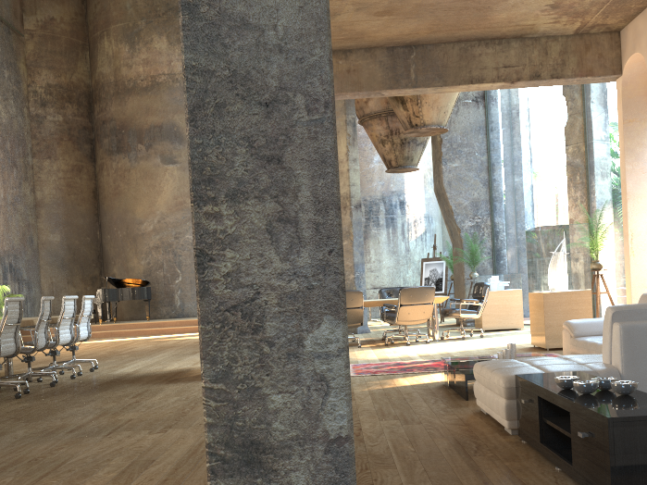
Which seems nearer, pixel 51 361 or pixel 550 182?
pixel 51 361

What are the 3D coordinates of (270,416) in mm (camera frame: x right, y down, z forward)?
(-158, 522, 2396)

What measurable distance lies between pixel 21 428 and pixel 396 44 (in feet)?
21.3

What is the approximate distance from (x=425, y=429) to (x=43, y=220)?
2102 centimetres

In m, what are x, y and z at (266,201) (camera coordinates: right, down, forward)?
(-0.17, -0.12, 2.43)

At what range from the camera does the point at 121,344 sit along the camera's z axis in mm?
17041

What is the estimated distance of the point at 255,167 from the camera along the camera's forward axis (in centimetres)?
244

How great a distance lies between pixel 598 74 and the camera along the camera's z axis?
10.2 metres

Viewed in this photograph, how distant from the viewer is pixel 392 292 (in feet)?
46.9

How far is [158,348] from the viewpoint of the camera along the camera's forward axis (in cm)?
1502

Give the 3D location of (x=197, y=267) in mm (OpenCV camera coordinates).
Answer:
(-376, 74, 2425)

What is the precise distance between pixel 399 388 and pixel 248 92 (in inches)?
201

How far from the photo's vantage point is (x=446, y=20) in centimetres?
941

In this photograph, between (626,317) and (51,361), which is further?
(51,361)

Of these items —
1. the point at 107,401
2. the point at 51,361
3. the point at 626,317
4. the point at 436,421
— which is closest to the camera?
the point at 626,317

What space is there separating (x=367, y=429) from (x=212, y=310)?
3.00 m

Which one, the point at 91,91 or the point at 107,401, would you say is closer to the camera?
the point at 107,401

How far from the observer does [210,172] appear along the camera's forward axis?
244cm

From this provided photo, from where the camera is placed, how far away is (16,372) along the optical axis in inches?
444

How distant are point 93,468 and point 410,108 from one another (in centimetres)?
1122

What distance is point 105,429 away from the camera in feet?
18.9

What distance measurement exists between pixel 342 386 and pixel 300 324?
0.74 ft

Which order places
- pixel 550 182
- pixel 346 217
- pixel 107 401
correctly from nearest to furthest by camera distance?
pixel 107 401, pixel 346 217, pixel 550 182
